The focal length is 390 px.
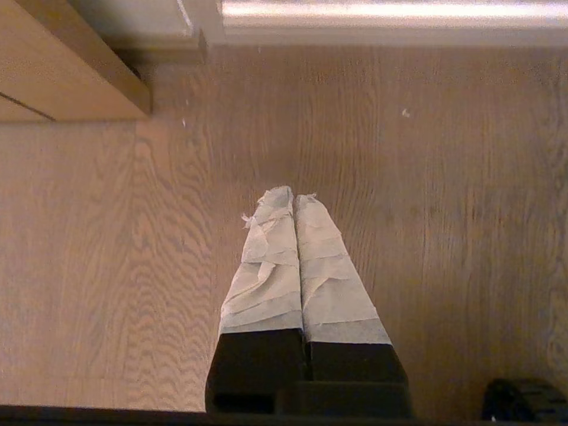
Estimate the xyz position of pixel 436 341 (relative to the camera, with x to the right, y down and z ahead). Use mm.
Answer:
(230, 196, 601)

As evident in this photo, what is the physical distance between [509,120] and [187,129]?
1.623 ft

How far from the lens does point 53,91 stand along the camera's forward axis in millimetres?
446

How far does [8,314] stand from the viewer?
0.58 meters

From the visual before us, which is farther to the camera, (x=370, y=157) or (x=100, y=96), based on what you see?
(x=370, y=157)

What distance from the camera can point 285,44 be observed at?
1.984 feet

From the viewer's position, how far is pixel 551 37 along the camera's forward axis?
59.9 cm

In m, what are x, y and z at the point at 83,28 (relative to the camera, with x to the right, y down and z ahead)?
(-0.199, -0.183, 0.366)

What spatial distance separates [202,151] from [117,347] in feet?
1.10

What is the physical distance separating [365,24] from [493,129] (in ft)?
0.83

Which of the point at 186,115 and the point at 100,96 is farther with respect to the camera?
the point at 186,115

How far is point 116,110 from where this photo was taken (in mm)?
528

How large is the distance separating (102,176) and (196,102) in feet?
0.62

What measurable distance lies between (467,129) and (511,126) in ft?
0.22

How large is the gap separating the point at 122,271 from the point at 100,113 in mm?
240

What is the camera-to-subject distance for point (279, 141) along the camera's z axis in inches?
23.66

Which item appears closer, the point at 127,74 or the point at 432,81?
the point at 127,74

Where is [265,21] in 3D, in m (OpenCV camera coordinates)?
(-0.028, -0.276, 0.554)

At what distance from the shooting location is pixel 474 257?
607mm

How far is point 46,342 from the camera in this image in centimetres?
57.7

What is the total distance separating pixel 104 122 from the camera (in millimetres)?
584
